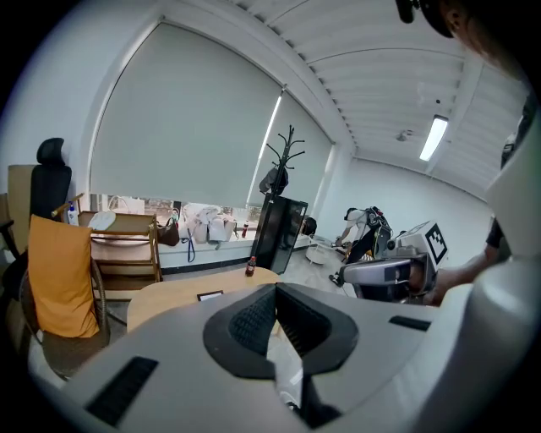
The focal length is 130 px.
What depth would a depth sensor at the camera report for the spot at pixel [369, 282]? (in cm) about 14 cm
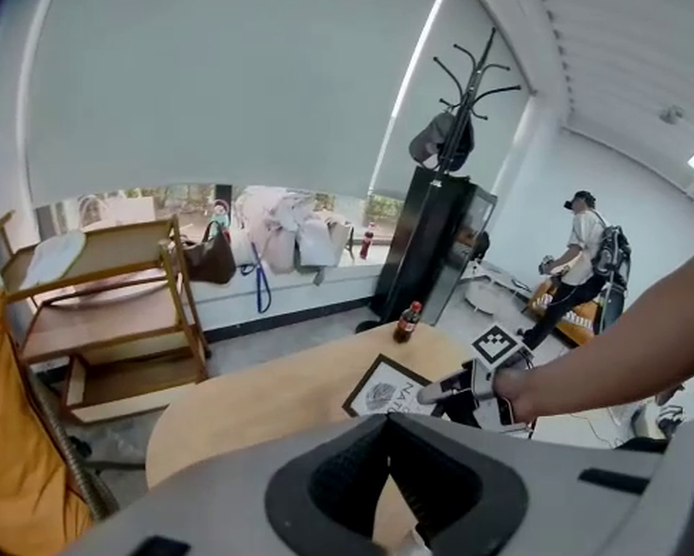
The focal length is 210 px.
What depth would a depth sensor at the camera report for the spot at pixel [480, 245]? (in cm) about 208 cm
